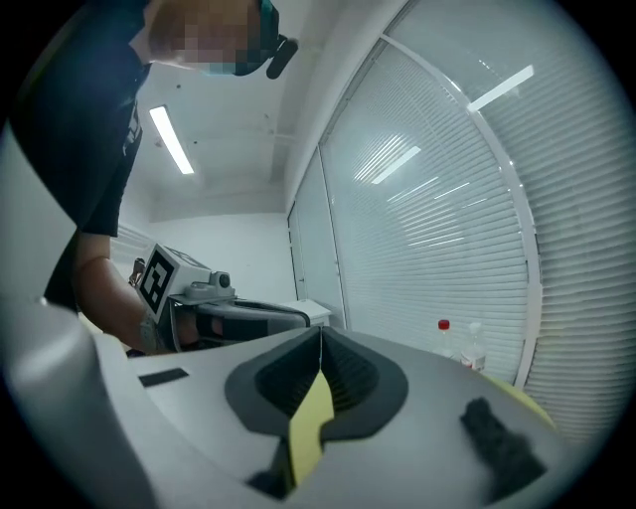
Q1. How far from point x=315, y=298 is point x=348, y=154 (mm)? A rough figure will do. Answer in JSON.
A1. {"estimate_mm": 1592}

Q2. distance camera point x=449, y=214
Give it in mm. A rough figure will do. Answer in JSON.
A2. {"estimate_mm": 428}

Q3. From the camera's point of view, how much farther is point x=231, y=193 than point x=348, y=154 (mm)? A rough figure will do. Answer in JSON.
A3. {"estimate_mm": 2051}

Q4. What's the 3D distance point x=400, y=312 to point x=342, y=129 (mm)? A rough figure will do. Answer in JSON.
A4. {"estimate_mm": 1322}

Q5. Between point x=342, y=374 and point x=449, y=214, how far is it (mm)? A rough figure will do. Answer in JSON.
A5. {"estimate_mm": 613}

